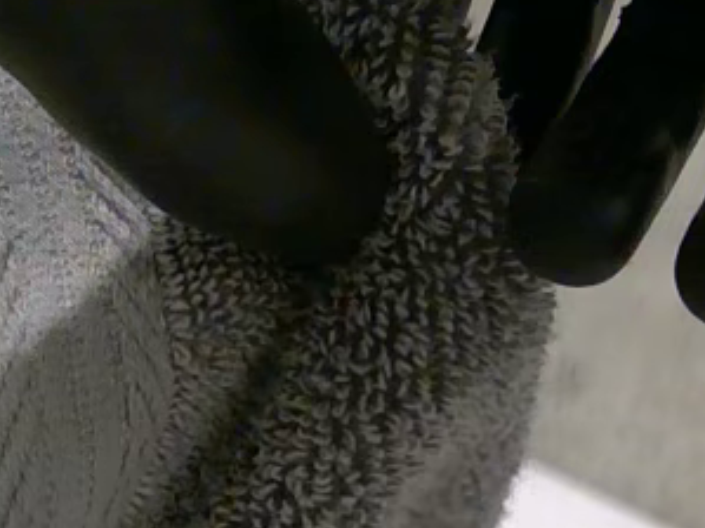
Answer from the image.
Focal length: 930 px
- distance camera point <647, 465>
Give it in centimeters.
- Point <647, 465> sits about 63.8 cm away.
- Estimate the camera's range to point <588, 390>. Give it in centimeters.
- 65.4 cm from the camera.
- how far between point <588, 319> and point <588, 390>
Give it in centimeters.
- Approximately 5.1 cm.
- From the camera, how far is point <670, 276> (centimeters)?
- 62.5 cm.
